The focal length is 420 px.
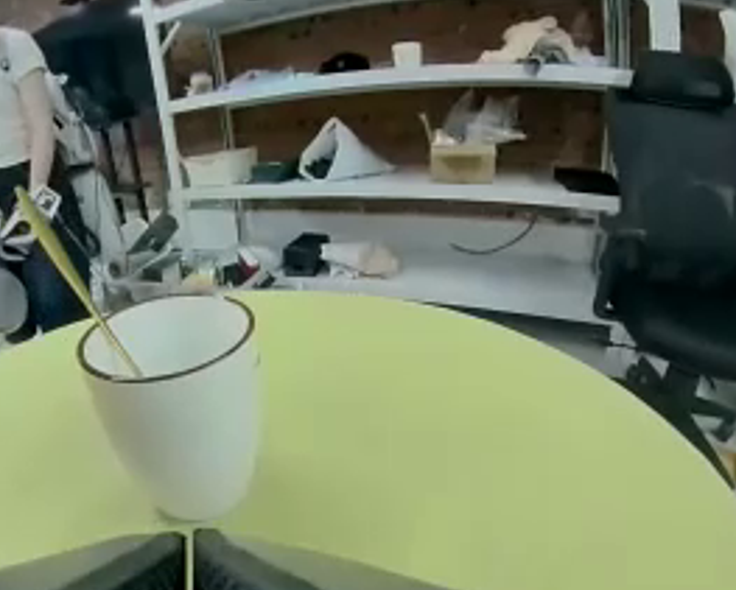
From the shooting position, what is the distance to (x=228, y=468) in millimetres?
182

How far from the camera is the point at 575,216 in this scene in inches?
91.88

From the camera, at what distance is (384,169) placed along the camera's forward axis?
2.078 meters

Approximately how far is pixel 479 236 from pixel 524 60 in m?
1.044

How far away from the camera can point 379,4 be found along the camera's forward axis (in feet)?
6.918

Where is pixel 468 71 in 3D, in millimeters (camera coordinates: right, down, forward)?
(418, -823, 1609)

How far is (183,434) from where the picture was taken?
155 millimetres

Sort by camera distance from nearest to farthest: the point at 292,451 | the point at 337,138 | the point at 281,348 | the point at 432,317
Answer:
the point at 292,451, the point at 281,348, the point at 432,317, the point at 337,138

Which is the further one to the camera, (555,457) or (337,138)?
(337,138)

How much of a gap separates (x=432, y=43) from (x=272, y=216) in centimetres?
135.8

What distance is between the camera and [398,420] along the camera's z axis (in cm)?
28.2

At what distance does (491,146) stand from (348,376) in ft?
5.137

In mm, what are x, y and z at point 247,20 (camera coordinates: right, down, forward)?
(-560, -1577, 2163)

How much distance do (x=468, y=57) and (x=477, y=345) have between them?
222.4 centimetres

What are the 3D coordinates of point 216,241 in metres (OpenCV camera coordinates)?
(-1.019, -0.385, 2.822)

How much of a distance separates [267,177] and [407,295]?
84.1 centimetres

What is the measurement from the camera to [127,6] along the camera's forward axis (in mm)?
1867

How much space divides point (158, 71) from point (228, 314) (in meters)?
2.139

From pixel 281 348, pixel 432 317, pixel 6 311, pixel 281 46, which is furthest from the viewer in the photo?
pixel 281 46

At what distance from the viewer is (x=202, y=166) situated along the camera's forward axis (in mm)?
1974

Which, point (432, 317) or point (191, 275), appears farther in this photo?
point (191, 275)

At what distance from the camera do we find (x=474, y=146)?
1691 mm
